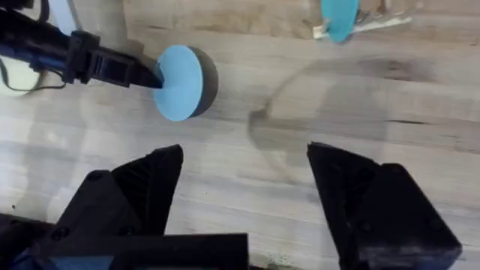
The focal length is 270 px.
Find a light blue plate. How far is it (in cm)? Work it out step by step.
Position in the image: (177, 98)
Edge pixels: (175, 121), (183, 45)
Size in the image = √((183 - 175)² + (121 - 45)²) = 76 px
Actual size ≈ 11.2 cm
Depth = focal length · actual size / size in the image = 270 · 11.2 / 76 = 39.8 cm
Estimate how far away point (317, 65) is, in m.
0.404
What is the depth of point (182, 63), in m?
0.402
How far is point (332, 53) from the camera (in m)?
0.399
